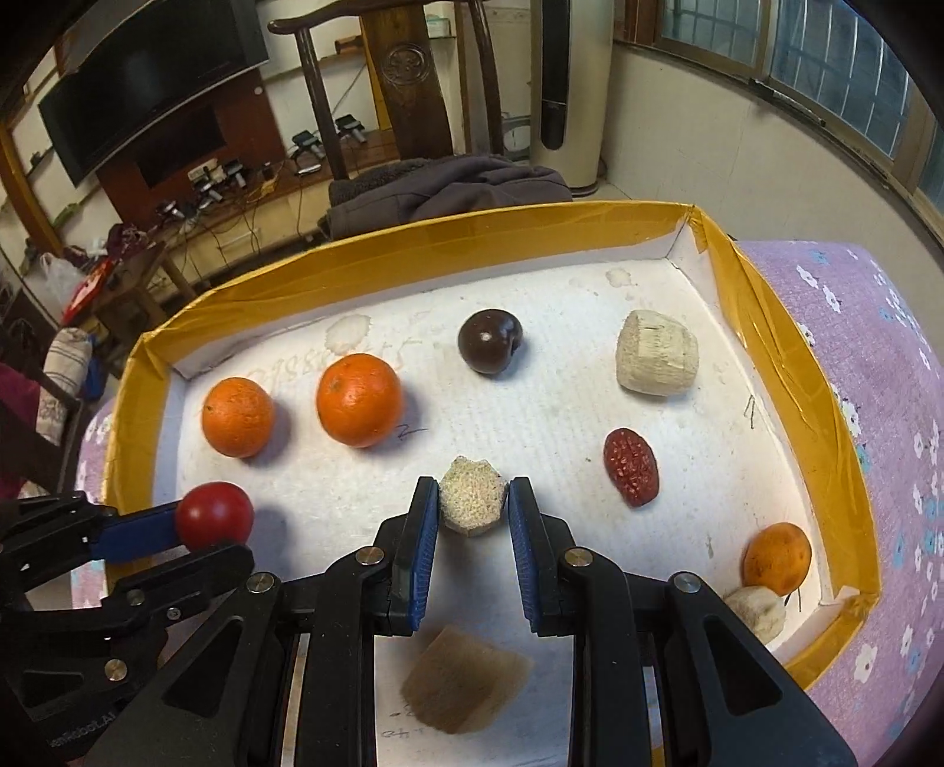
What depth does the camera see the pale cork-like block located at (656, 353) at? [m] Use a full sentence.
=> The range from the camera to the pale cork-like block located at (656, 353) is 0.125m.
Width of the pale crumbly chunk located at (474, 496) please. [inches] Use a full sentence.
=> In reality, the pale crumbly chunk located at (474, 496) is 0.8in wide.
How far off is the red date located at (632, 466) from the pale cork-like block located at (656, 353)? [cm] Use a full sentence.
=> The distance separating the pale cork-like block located at (656, 353) and the red date located at (632, 466) is roughly 4.4cm.
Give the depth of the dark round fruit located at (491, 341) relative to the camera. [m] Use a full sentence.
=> From where the picture was taken, the dark round fruit located at (491, 341) is about 0.141m away.
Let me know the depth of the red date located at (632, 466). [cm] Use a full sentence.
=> The camera sees the red date located at (632, 466) at a depth of 12.0cm.
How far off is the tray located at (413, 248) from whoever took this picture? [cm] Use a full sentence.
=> From the viewpoint of this photo, the tray located at (413, 248) is 15.3cm away.
